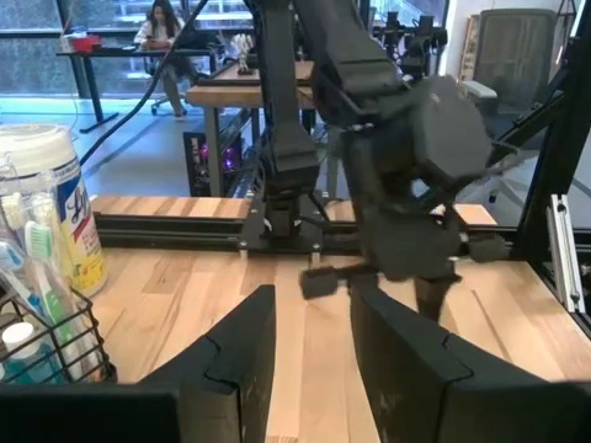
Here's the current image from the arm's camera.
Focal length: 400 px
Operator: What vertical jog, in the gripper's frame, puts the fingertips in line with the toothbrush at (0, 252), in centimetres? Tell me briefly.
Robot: Move the gripper 5.8 cm down.
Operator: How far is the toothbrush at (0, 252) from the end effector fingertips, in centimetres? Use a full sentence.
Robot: Right now, the toothbrush at (0, 252) is 26.9 cm from the gripper tips.
